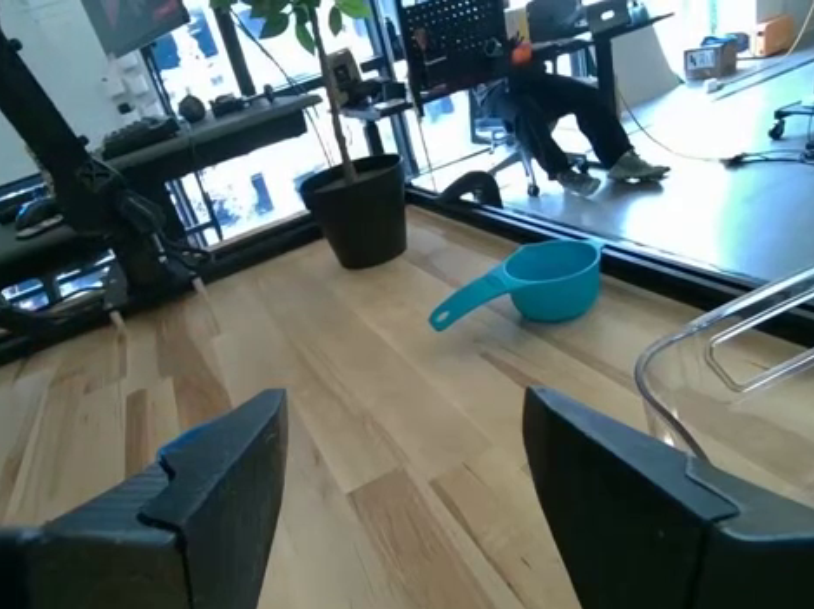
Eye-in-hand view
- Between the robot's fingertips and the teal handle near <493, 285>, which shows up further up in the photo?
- In the photo, the teal handle near <493, 285> appears further up.
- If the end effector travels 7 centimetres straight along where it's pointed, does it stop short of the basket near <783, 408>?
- yes
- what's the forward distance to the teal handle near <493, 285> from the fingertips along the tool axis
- Looks like 30.4 centimetres.
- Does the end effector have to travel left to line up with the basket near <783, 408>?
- no
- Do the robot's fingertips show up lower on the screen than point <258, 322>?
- Yes.
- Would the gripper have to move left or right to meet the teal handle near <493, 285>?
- The teal handle near <493, 285>? right.
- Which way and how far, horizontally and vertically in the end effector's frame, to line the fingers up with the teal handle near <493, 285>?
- The gripper should go 8.9 centimetres right and 7.1 centimetres down.
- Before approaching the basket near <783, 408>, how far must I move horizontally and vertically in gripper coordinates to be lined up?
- In the end effector's frame, pointing the fingers straight at the basket near <783, 408> calls for a shift of 21.3 centimetres right and 9.3 centimetres down.
